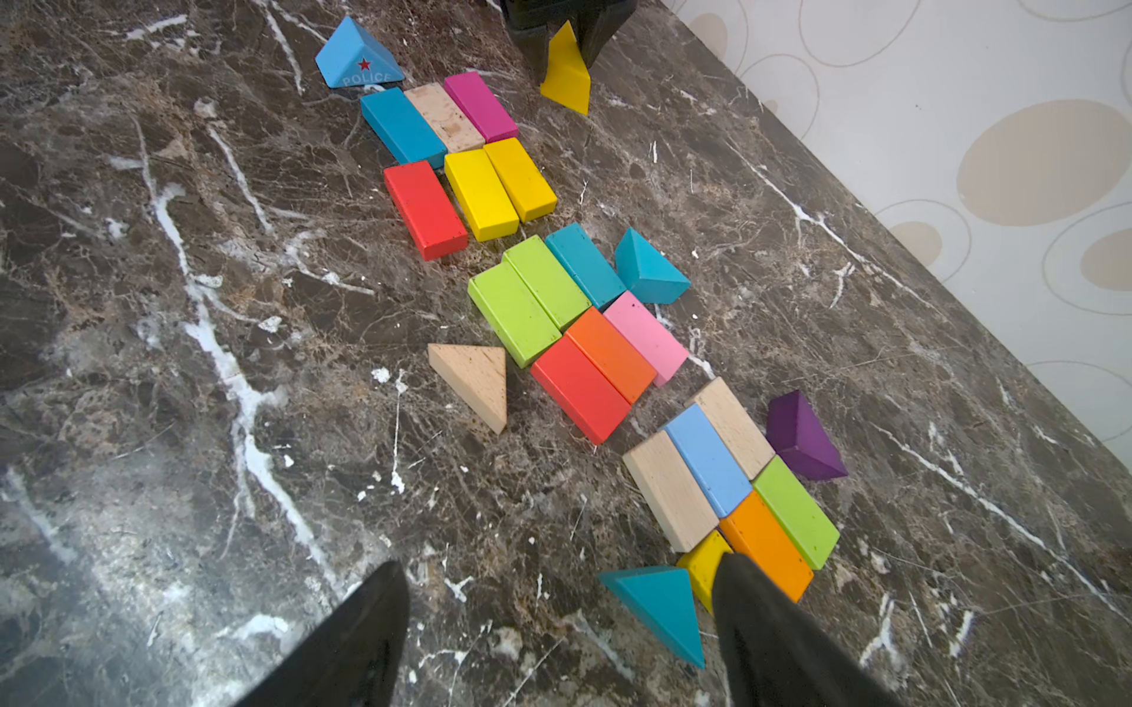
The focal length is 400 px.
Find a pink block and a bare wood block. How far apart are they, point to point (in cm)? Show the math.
Pink block: at (627, 313), depth ≈ 27.0 cm
Bare wood block: at (662, 475), depth ≈ 23.5 cm
Offset across the image ≈ 9.4 cm
Depth offset = 27.0 − 23.5 = 3.5 cm
Total distance = √(offset across the image² + depth offset²) = √(9.4² + 3.5²) = 10.0 cm
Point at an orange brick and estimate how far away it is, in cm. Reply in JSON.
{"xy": [752, 531], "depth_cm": 23.7}
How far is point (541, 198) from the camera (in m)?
0.29
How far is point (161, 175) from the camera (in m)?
0.23
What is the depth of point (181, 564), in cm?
17.1
